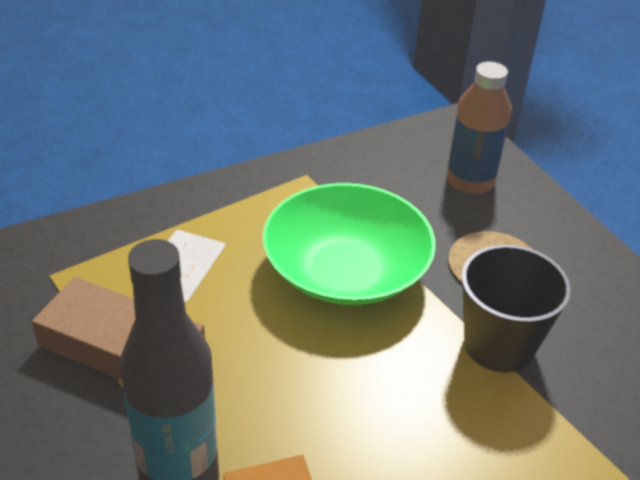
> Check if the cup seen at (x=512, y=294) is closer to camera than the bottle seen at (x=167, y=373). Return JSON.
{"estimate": false}
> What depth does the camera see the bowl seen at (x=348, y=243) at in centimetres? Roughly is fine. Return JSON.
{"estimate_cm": 87}
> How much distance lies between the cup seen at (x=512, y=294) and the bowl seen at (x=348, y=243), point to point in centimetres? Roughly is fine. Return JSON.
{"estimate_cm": 17}
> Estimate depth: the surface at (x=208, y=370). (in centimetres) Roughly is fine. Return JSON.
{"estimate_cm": 58}
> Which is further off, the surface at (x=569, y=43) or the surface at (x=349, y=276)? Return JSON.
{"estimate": "surface at (x=569, y=43)"}
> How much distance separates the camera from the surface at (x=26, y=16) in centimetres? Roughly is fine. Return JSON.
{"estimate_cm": 250}
